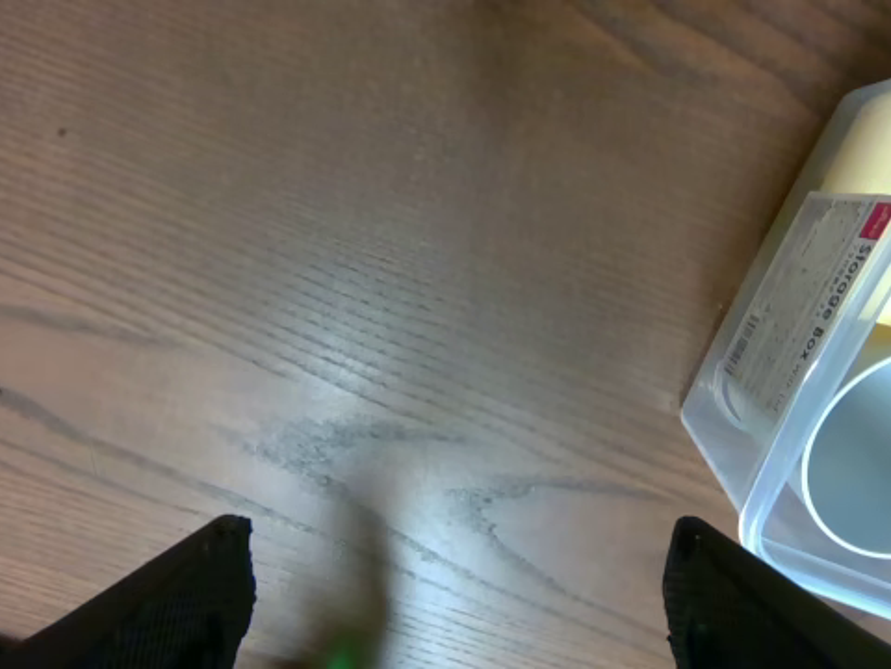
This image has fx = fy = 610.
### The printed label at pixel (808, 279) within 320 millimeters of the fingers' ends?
yes

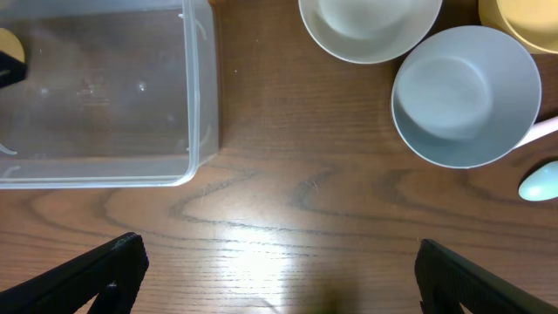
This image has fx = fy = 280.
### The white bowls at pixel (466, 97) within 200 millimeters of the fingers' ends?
no

